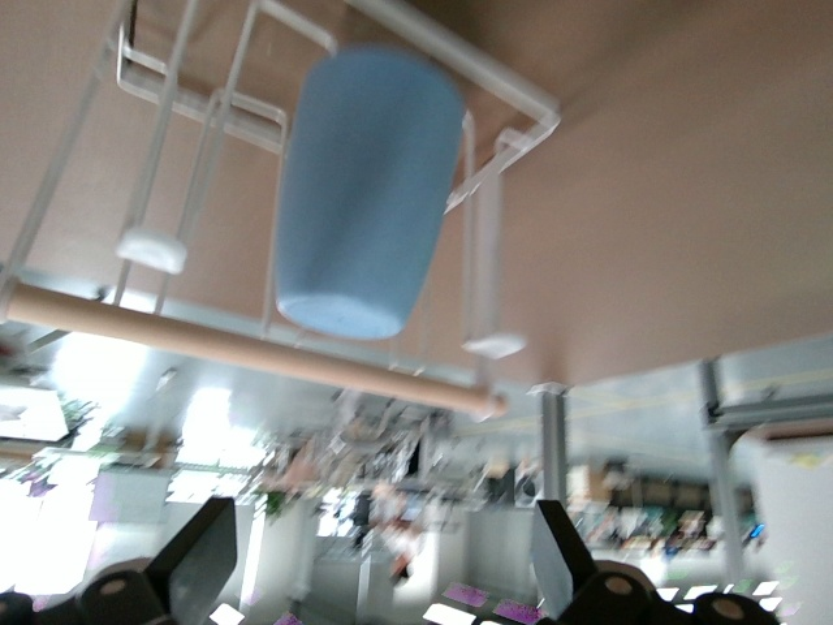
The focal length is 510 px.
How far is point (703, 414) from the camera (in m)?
1.284
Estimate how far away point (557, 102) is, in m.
0.291
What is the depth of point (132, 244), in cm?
15.6
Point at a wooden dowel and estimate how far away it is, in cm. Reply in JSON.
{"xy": [234, 345], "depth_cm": 21.7}
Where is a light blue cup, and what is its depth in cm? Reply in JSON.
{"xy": [365, 197], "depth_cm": 19.9}
